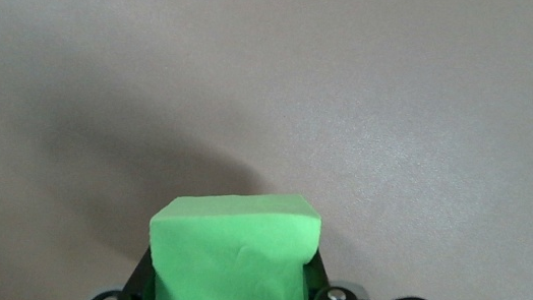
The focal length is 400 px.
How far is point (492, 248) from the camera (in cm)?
23.7
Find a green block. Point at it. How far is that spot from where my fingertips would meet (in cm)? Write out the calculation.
Where the fingertips would meet: at (233, 260), depth ≈ 16.4 cm
Green block: at (231, 253), depth ≈ 12.9 cm
Forward = object depth - fingertip depth = 12.9 - 16.4 = -3.5 cm
Right of the fingertips ≈ 0.2 cm
Down from the fingertips ≈ -1.5 cm
Straight-line distance = √(forward² + right² + down²) = √((-3.5)² + 0.2² + (-1.5)²) = 3.8 cm
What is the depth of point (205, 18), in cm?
23.9
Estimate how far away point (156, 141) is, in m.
0.236
